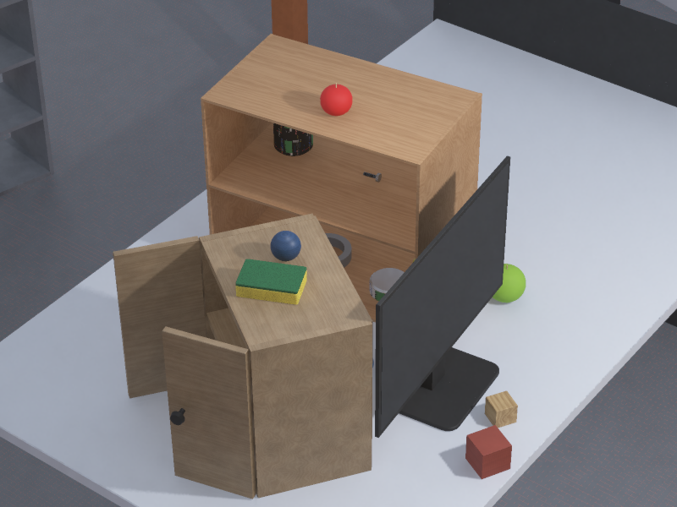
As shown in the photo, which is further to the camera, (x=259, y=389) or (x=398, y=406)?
(x=398, y=406)

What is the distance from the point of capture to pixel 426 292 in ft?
11.013

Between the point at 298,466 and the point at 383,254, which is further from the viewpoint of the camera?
the point at 383,254

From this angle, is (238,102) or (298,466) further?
(238,102)

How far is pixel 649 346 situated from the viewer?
469.6 cm

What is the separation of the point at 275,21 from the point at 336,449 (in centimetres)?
220.2

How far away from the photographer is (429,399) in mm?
3565

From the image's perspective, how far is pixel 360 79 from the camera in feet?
12.122

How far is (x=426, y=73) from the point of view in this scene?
451.0 cm

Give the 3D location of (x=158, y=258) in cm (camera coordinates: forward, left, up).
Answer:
(339.4, 33.7, -1.0)

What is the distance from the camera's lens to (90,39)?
5907 millimetres

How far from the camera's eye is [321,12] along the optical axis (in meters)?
6.030

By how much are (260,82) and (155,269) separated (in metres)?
0.509

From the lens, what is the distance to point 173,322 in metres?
3.499

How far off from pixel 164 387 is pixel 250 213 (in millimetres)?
559

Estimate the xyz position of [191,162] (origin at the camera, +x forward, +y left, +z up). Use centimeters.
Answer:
(535.8, 43.5, 26.9)

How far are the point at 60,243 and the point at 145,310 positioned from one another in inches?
65.09
